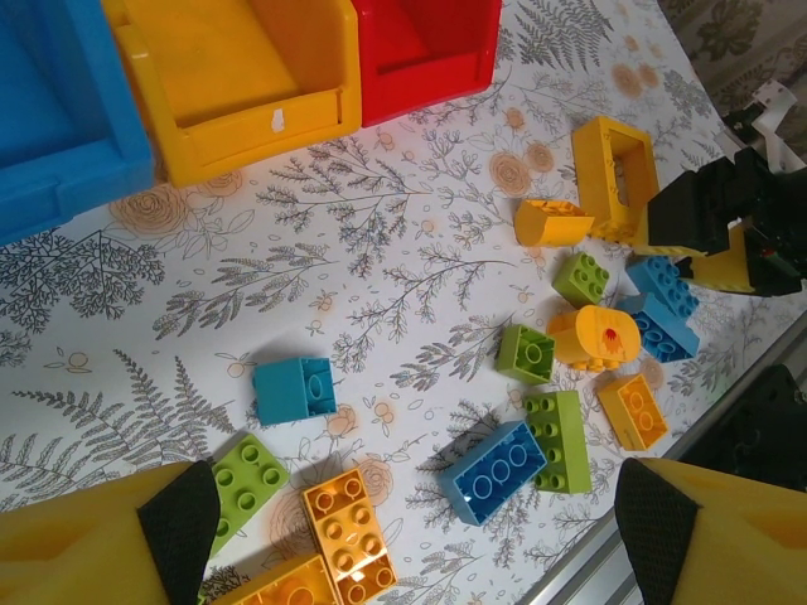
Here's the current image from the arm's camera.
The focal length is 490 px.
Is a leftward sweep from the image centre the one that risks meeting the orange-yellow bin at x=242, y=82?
yes
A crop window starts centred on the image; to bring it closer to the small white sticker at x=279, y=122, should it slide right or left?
left
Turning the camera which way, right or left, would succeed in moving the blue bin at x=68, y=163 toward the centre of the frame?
left
